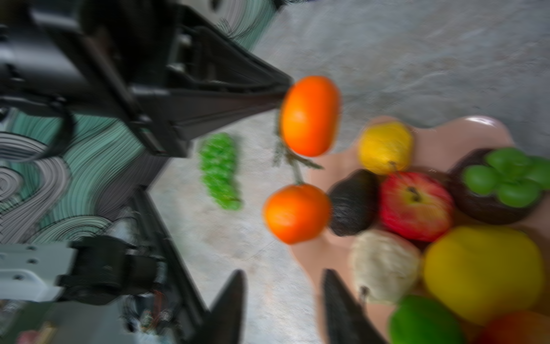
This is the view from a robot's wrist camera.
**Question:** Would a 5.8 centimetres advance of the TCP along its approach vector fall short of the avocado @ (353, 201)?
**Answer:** Yes

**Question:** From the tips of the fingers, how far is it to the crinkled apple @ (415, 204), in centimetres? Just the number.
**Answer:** 15.5

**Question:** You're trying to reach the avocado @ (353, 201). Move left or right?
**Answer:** right

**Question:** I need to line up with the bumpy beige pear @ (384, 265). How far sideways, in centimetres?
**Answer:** right 9.1

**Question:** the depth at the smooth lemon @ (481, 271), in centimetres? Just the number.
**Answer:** 14.4

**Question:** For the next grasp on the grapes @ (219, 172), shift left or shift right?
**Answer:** left

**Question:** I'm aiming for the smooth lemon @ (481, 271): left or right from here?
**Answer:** right

